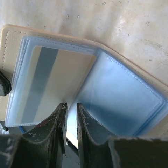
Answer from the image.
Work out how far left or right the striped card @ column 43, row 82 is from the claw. Should be 2.3 centimeters left.
